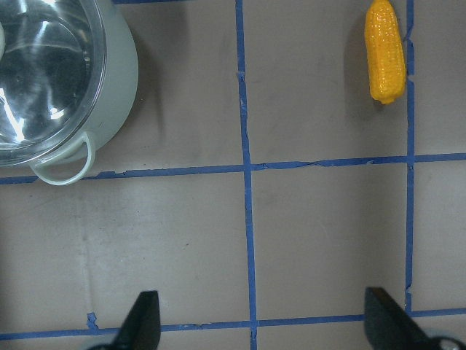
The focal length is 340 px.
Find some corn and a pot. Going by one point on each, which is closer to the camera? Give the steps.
Corn: pixel (384, 50), depth ≈ 43.0 cm
Pot: pixel (116, 81), depth ≈ 36.4 cm
Compare the depths: 36.4 < 43.0
Answer: pot
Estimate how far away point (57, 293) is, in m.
0.501
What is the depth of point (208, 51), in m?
0.463
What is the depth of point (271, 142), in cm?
47.8
